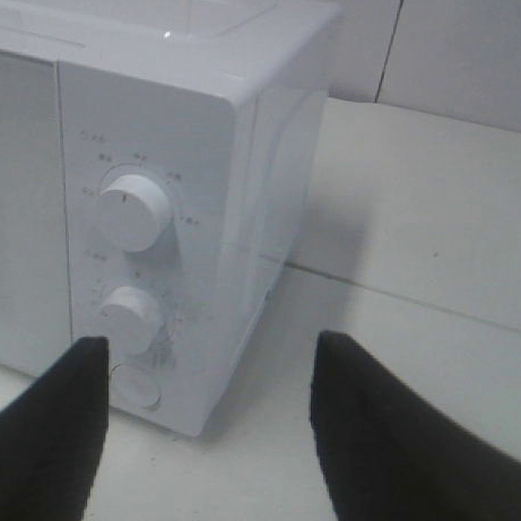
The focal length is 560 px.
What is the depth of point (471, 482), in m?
0.07
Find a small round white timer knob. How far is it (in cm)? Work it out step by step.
Position in the image: (133, 205)
Edges: (107, 237), (158, 186)
Size in pixels = sqrt((158 - 107)^2 + (237 - 186)^2) = 72 px
True size ≈ 3.8 cm
Distance from the camera = focal length * true size / size in pixels = 560 * 3.8 / 72 = 29.6 cm
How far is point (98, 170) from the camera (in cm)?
29.3
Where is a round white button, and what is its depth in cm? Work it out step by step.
Position in the image: (131, 382)
Edges: (115, 369), (155, 404)
Size in pixels = sqrt((155 - 115)^2 + (404 - 369)^2) = 53 px
True size ≈ 3.4 cm
Distance from the camera = focal length * true size / size in pixels = 560 * 3.4 / 53 = 35.9 cm
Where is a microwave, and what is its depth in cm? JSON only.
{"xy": [80, 153], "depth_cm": 29.2}
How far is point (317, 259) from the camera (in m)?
0.59
